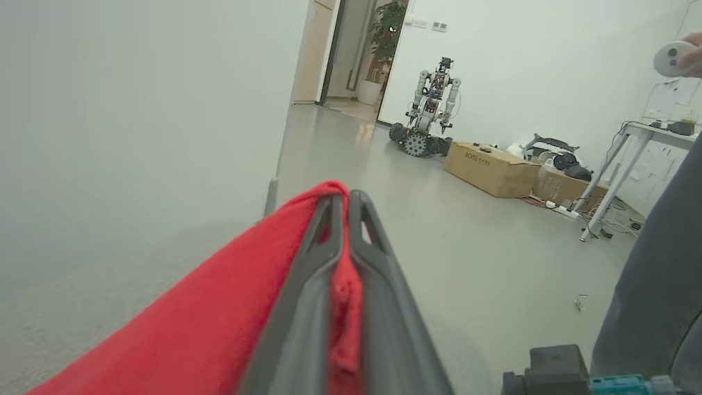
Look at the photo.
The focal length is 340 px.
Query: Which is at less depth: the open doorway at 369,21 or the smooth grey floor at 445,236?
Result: Looks like the smooth grey floor.
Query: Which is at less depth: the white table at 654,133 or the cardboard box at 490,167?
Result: Looks like the white table.
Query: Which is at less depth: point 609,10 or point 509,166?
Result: Looks like point 509,166.
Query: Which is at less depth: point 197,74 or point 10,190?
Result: Looks like point 10,190.
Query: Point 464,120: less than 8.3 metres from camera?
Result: yes
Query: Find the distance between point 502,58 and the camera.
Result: It's about 3.20 metres away.
